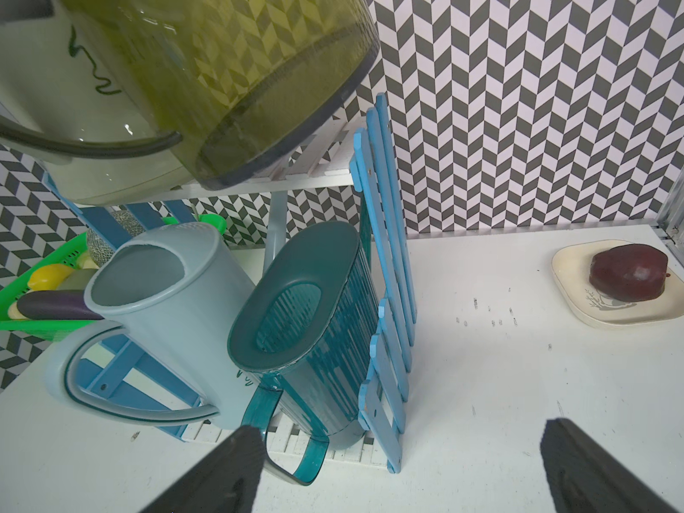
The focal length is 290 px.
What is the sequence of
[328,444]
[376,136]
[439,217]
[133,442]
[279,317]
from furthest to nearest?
[439,217] > [133,442] > [328,444] > [279,317] > [376,136]

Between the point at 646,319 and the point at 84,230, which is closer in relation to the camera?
the point at 646,319

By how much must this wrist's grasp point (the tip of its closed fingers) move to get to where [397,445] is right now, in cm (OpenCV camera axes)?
(4.9, 13.3, 19.9)

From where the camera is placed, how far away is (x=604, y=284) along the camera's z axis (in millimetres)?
360

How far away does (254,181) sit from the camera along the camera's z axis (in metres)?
0.21

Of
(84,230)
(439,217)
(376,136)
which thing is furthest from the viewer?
(84,230)

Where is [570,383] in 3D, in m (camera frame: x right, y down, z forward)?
(0.279, 0.144, 0.317)

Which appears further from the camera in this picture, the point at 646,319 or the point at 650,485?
the point at 646,319

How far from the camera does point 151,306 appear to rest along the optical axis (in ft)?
0.76

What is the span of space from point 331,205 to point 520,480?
0.51 m

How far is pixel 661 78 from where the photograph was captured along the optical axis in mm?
348

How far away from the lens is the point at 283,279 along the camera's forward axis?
26.9cm

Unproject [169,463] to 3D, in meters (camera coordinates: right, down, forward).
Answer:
(-0.212, 0.240, 0.375)

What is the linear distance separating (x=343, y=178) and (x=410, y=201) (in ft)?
1.27

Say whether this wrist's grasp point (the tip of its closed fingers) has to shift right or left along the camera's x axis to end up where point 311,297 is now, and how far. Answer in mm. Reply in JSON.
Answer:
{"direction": "left", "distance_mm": 37}

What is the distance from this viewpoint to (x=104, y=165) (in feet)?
0.68

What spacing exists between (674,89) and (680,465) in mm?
441

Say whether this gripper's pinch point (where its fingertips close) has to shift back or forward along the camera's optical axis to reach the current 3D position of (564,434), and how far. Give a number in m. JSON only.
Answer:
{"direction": "back", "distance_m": 0.024}

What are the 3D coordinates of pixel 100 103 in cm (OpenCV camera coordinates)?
(-14.5, -8.6, 19.4)

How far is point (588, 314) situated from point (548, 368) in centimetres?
9.6

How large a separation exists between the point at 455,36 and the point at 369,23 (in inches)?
11.53

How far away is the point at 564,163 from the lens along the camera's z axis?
0.45 metres

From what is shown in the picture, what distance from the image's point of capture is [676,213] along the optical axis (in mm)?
432

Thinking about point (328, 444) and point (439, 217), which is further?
point (439, 217)

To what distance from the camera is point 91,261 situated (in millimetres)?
624

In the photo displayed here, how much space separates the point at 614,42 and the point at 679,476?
0.47 meters

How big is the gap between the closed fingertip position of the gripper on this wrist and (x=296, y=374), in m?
0.13
